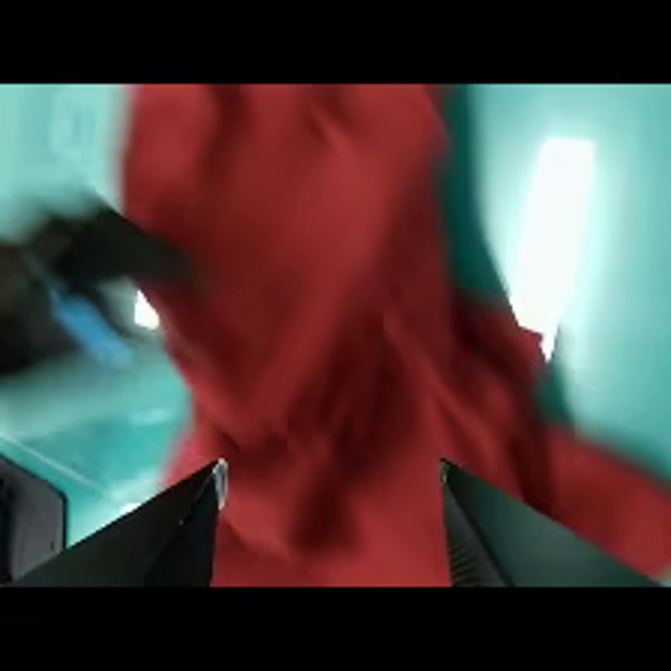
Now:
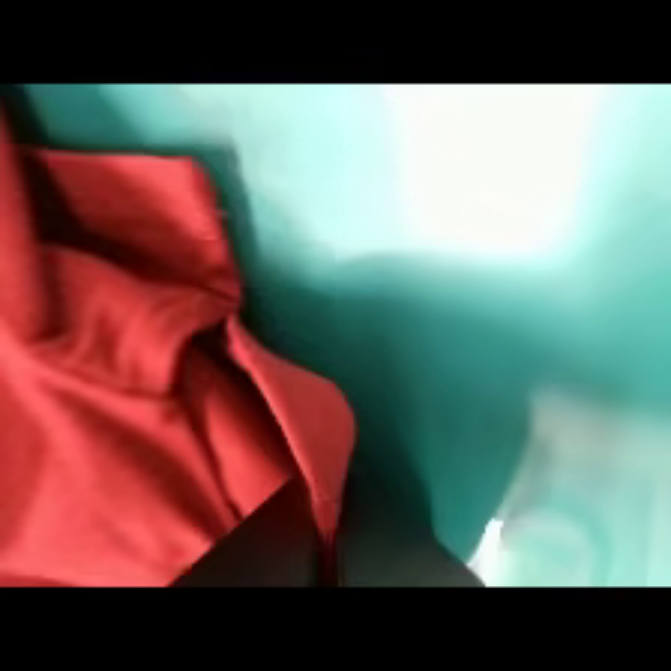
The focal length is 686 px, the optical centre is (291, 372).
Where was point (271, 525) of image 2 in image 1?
on the gripper
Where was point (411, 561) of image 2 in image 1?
on the gripper
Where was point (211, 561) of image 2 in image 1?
on the gripper
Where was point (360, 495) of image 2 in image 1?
on the gripper
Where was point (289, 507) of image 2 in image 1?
on the gripper
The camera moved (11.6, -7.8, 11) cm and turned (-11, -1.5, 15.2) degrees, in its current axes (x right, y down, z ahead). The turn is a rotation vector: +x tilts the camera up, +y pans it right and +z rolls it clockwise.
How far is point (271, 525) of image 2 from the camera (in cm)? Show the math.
Match in image 1: it moves with the camera, so can't triangulate
Depth by eye ≈ 12.7 cm
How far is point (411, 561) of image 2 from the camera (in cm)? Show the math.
Match in image 1: it moves with the camera, so can't triangulate
Depth by eye ≈ 11.3 cm
